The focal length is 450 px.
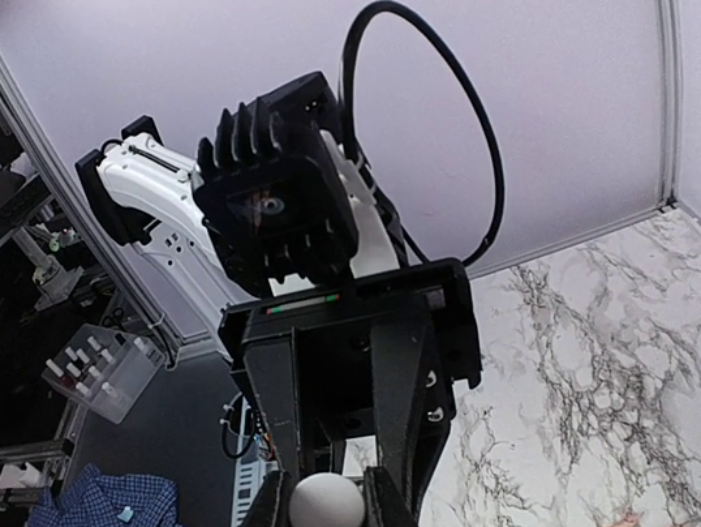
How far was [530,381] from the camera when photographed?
0.549 metres

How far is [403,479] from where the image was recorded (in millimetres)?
118

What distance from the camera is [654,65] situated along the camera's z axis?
0.601m

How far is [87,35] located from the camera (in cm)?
50.3

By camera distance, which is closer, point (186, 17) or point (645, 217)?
point (186, 17)

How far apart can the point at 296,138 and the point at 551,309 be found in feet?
2.018

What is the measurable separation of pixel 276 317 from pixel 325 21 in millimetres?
505

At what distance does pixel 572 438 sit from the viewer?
1.524 feet

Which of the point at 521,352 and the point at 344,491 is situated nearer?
the point at 344,491

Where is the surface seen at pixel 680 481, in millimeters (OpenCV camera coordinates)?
(372, 240, 367)

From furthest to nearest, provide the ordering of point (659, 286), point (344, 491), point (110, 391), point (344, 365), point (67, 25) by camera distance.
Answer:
point (110, 391) > point (659, 286) > point (67, 25) > point (344, 365) > point (344, 491)

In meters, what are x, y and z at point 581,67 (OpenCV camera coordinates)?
(0.368, -0.305, 0.599)

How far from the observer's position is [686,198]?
690 millimetres

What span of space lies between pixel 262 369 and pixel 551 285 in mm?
621

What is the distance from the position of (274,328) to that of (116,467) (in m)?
0.678

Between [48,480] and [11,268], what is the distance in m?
3.046

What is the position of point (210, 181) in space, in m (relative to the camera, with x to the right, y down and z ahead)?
(-0.035, -0.021, 0.108)

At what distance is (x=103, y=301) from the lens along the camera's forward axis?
113.0 cm

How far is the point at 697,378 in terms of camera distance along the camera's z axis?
447 millimetres

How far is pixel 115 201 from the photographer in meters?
0.401

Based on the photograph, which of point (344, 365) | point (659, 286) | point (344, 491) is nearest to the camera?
point (344, 491)

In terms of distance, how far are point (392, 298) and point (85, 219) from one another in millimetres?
687

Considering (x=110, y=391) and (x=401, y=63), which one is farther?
(x=110, y=391)
